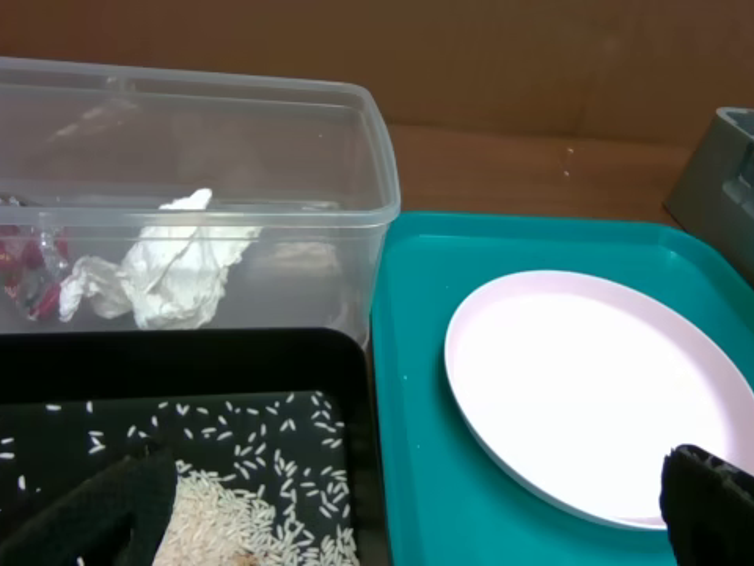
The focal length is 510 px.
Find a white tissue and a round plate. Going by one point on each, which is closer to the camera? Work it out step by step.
White tissue: at (165, 282), depth ≈ 25.7 cm
Round plate: at (592, 379), depth ≈ 32.1 cm
Depths: 25.7 < 32.1
Closer: white tissue
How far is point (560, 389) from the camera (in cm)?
31.1
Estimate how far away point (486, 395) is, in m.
0.299
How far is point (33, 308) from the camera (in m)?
0.245
